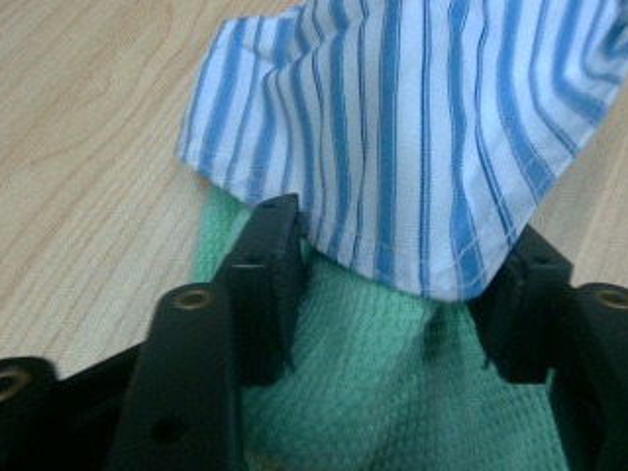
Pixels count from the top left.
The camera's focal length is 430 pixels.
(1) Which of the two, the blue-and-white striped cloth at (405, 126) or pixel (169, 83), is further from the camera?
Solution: Pixel (169, 83).
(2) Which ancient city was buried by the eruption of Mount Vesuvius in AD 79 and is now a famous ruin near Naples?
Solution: Pompeii was buried by the eruption of Mount Vesuvius in AD 79.
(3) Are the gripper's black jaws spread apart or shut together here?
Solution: Open, spread apart
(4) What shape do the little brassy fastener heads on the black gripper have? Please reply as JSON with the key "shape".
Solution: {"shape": "round"}
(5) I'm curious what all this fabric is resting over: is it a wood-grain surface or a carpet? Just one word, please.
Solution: Wood-grain
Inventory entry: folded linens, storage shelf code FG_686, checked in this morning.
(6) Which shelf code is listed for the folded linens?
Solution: The folded linens are listed under shelf code FG_686.
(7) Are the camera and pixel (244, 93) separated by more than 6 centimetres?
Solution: Yep.
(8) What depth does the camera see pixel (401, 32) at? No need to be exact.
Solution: 9 centimetres.
